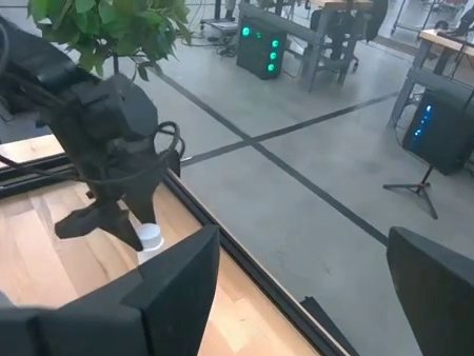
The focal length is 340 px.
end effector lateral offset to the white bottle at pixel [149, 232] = Left 0.182 metres
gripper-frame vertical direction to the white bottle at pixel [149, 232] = Down
